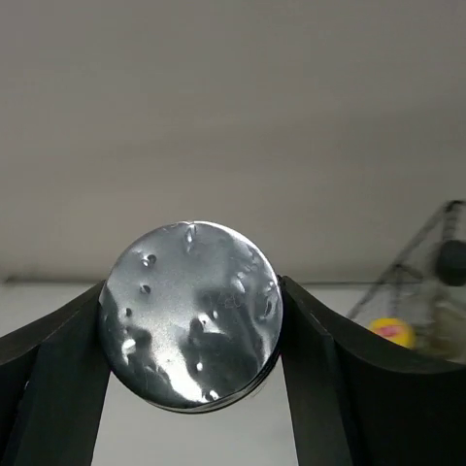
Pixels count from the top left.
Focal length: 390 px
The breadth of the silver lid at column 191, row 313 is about 0.056 meters.
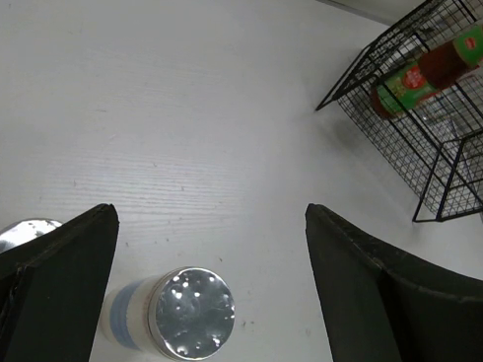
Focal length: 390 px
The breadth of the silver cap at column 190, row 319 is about 0.056 meters.
